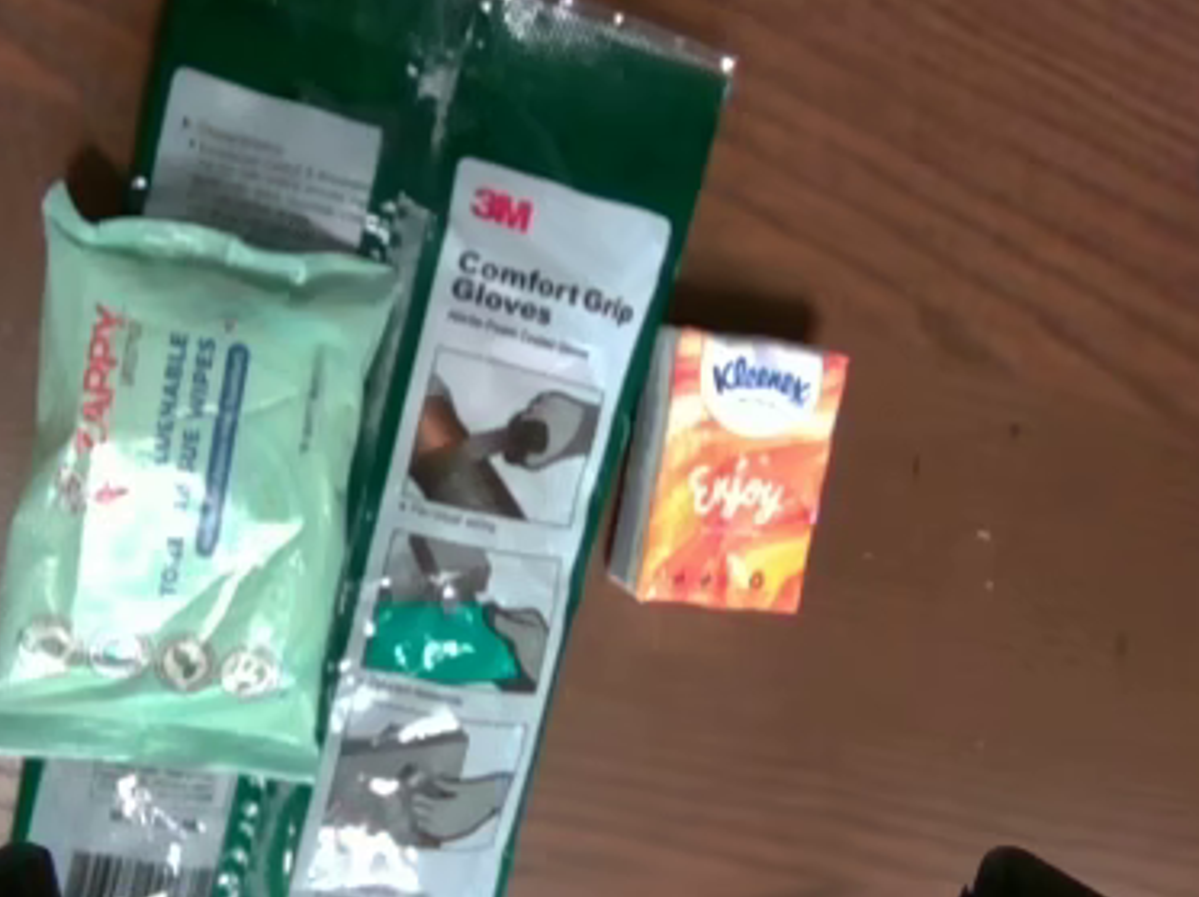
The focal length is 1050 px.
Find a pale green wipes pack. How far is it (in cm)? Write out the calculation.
Pixel: (213, 332)
Edges: (132, 761), (225, 235)
Size in the image = √((225 - 132)² + (761 - 235)²) = 534 px
Actual size ≈ 12.5 cm
Depth = focal length × actual size / size in the image = 1050 × 12.5 / 534 = 24.6 cm
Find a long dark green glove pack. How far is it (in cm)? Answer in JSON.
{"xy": [413, 114], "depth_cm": 24.9}
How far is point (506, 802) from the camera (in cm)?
29.3
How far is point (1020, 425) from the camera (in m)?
0.335
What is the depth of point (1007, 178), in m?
0.314
